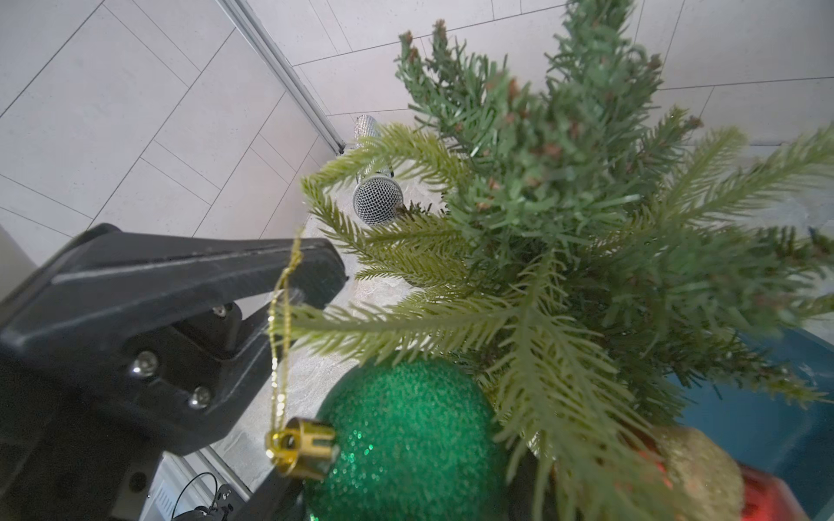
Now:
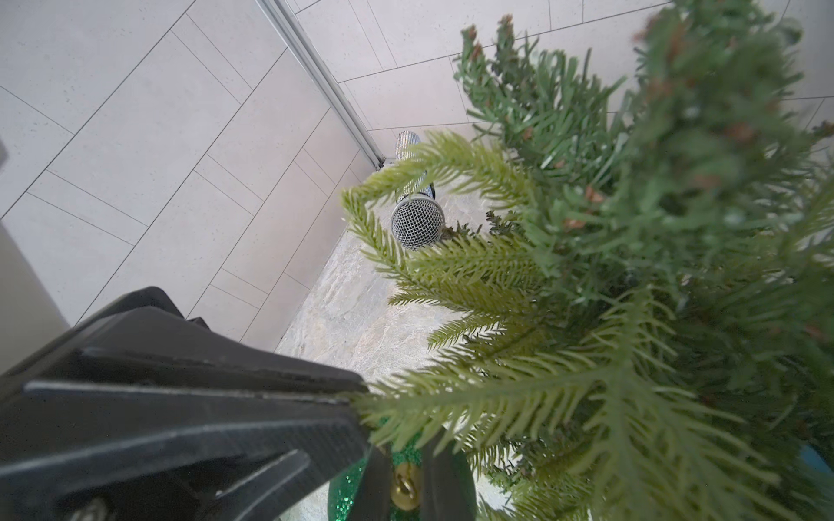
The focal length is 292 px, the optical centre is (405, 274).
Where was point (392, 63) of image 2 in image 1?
[347, 47]
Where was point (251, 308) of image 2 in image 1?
hidden
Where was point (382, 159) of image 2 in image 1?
[342, 145]
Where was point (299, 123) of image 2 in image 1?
[254, 108]
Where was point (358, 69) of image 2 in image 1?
[312, 52]
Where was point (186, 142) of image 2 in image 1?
[130, 128]
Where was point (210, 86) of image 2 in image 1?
[152, 67]
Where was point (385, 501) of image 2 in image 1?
moved
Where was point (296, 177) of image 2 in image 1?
[254, 164]
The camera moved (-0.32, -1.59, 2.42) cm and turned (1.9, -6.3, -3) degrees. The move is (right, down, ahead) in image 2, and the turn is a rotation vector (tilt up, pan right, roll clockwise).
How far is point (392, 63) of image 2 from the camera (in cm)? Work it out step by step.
In image 1: (347, 47)
Lens distortion: small, but non-square pixels can throw off triangulation
Depth by eye ≈ 52.8 cm
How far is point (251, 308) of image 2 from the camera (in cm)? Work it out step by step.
In image 1: hidden, so can't triangulate
Depth by eye ≈ 66.0 cm
